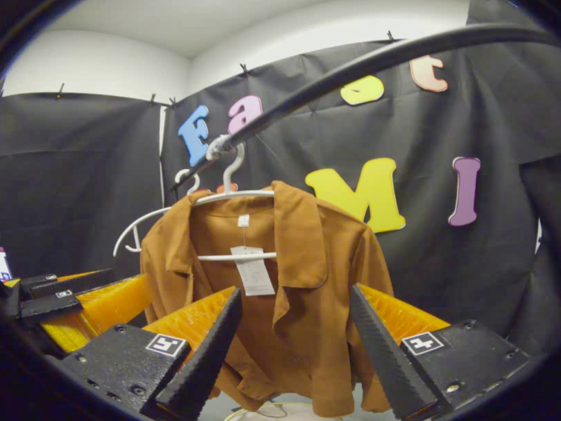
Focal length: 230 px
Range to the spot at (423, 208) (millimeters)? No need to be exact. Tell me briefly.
About 674 mm from the camera.
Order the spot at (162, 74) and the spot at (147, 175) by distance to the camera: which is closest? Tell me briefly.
The spot at (147, 175), it seems.
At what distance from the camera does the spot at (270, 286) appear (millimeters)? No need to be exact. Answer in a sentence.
The spot at (270, 286) sits about 282 mm away.
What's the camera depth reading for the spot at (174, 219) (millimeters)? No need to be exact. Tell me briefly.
300 mm or so.
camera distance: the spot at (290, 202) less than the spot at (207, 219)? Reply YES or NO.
YES
